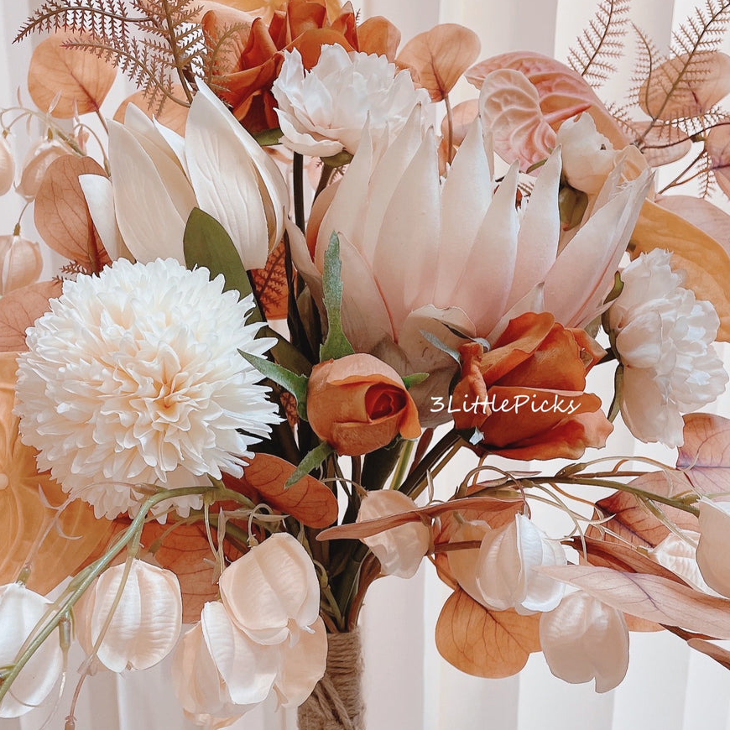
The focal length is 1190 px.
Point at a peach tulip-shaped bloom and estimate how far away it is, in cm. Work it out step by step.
Pixel: (458, 245)
Edge pixels: (293, 247), (624, 245)
Apparent size = √((624 − 293)² + (247 − 245)²) = 331 px
Physical size ≈ 14.0 cm
Distance = focal length × physical size / apparent size = 1190 × 14.0 / 331 = 50.3 cm
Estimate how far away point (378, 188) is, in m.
0.502
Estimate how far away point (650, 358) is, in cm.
51.7
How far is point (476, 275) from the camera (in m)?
0.500
